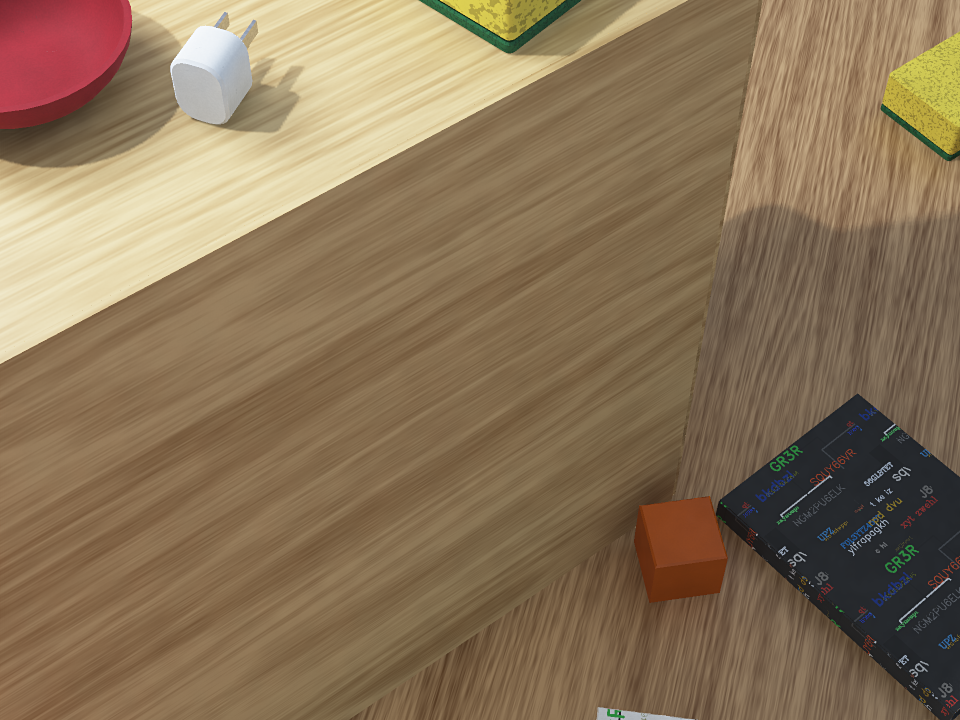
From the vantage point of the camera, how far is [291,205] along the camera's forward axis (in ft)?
2.04

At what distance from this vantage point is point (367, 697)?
96.3 centimetres

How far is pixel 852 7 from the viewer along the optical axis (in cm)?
135.2

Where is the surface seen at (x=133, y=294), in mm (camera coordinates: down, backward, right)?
(-24, -597, -126)

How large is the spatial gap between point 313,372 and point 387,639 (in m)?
0.27

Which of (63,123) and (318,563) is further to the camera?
(318,563)

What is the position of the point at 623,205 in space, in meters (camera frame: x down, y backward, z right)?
(-0.073, -0.774, 0.068)

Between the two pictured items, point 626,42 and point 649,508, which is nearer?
point 626,42

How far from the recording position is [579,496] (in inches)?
37.91

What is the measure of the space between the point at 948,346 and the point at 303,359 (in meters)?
0.60

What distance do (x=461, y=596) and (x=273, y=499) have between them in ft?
0.75

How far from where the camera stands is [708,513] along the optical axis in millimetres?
1002

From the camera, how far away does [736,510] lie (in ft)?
3.40

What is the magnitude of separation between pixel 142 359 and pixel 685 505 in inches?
18.37

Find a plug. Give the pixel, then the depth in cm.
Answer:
[213,71], 62.5 cm

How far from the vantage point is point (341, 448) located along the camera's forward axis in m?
0.76

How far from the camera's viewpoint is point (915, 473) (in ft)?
3.46

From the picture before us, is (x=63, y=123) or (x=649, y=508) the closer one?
(x=63, y=123)
